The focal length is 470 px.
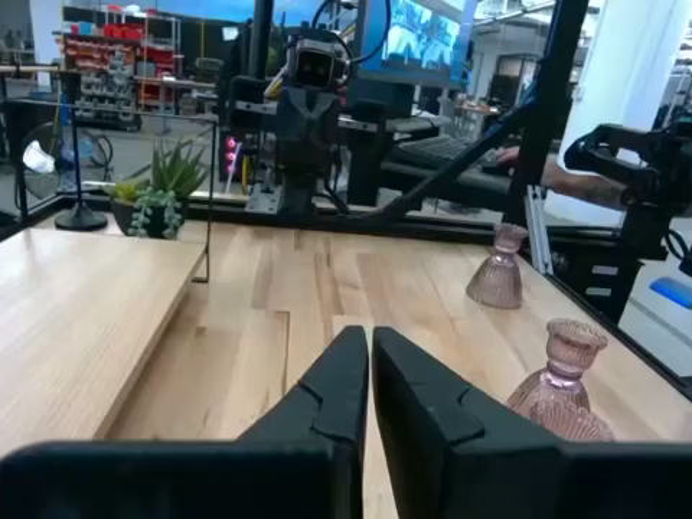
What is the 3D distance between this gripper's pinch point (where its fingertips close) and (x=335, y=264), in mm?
504

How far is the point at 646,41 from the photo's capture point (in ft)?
8.543

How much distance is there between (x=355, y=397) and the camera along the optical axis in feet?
0.232

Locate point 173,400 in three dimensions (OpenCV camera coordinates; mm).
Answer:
(-136, 111, 361)

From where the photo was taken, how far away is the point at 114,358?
0.310 m

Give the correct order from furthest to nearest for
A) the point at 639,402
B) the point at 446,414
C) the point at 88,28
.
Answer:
the point at 88,28
the point at 639,402
the point at 446,414

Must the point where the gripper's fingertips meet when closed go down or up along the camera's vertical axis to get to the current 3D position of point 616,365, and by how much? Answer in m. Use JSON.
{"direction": "down", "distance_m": 0.091}

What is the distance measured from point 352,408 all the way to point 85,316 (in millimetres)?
349

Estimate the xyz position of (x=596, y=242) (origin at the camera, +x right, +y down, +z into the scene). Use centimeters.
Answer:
(42.0, -2.8, 80.0)

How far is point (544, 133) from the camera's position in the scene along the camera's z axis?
0.745 metres

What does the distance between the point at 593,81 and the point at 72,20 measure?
3242 millimetres

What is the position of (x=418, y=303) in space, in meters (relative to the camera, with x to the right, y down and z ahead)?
(0.085, 0.052, 0.557)

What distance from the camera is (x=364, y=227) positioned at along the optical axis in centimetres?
77.0

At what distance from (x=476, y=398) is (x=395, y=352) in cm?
2.2

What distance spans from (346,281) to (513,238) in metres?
0.204

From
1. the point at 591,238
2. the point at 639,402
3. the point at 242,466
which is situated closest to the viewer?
the point at 242,466

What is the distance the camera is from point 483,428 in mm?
62

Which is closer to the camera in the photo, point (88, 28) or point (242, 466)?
point (242, 466)

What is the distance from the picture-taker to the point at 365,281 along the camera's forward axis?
585 millimetres

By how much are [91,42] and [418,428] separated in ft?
11.855

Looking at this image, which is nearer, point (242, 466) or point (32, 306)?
point (242, 466)

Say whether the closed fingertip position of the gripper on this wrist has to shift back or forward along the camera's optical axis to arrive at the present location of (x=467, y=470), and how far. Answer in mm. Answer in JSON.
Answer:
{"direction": "back", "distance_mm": 55}

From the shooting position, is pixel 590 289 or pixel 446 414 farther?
pixel 590 289

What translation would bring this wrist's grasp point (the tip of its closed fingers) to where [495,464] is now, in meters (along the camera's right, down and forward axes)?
(0.010, 0.001, -0.062)

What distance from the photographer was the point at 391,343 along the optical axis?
9.5 centimetres

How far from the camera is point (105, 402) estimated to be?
0.269 metres

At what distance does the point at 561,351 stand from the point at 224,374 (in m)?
0.274
